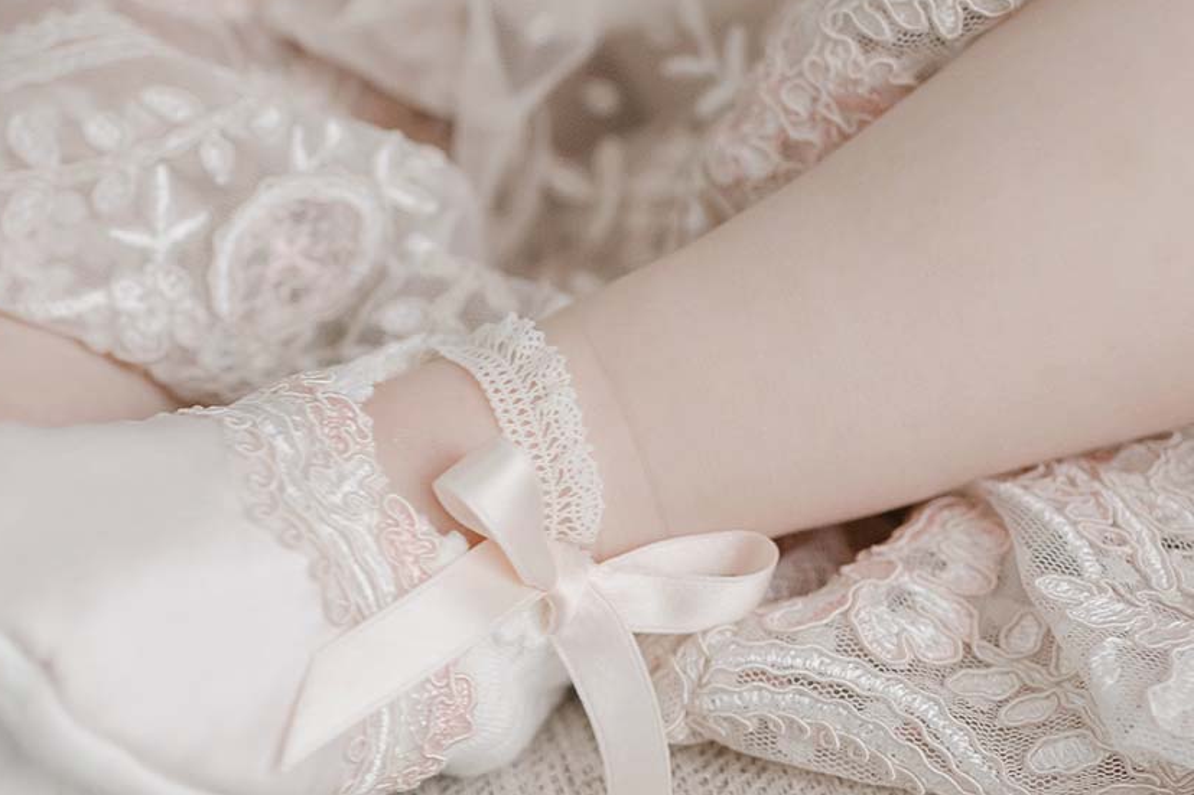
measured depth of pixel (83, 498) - 371 mm.
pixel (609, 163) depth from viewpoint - 521 mm.
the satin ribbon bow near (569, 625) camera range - 405 mm.
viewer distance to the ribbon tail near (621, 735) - 406 mm.
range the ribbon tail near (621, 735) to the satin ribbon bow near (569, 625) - 19 mm.
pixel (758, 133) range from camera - 452 mm.
